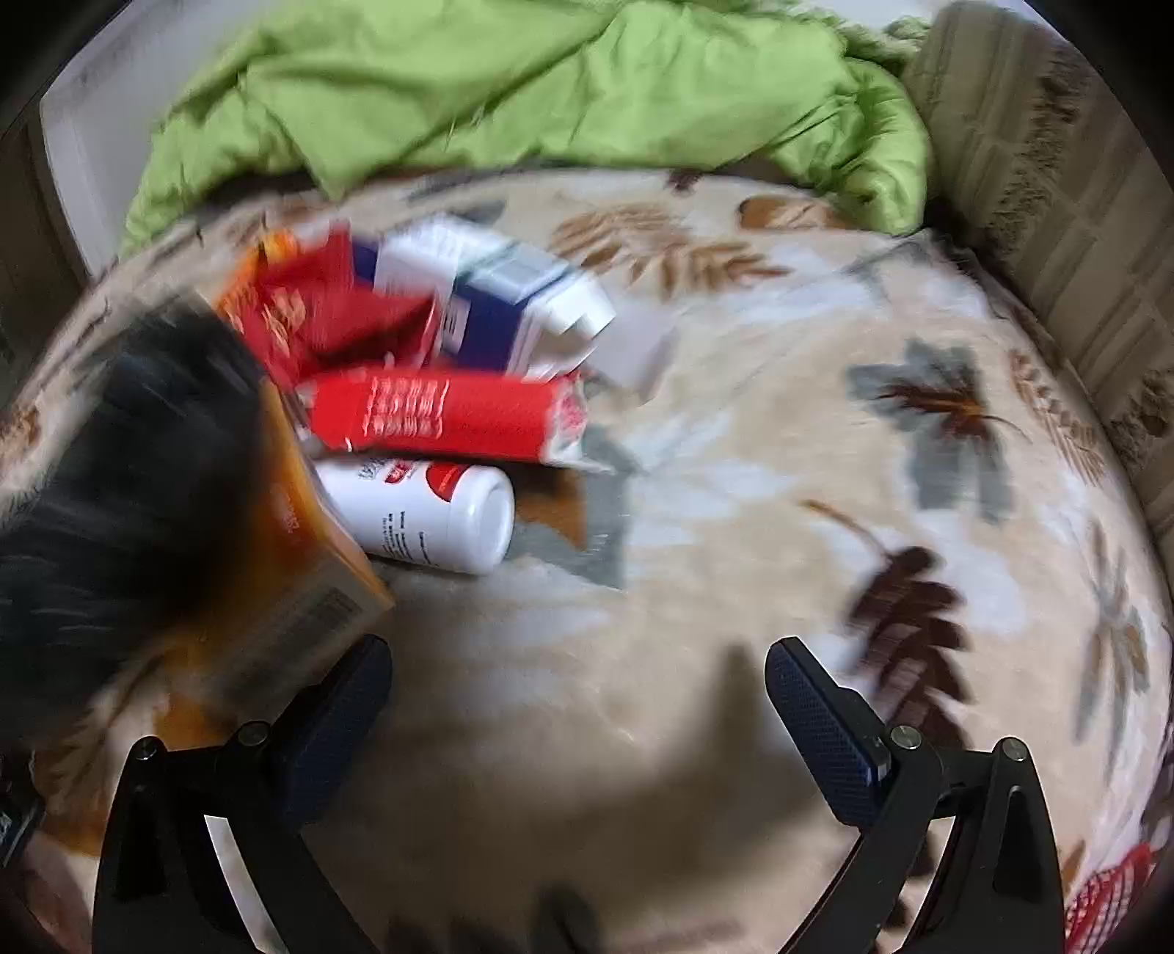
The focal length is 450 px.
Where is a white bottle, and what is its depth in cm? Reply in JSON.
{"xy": [434, 517], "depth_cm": 11.3}
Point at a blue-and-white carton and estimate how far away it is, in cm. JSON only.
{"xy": [507, 309], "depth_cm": 13.6}
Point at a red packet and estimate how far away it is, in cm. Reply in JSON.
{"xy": [447, 414], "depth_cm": 10.9}
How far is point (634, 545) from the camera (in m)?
0.14
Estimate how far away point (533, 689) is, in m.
0.11
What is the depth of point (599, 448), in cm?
15.8
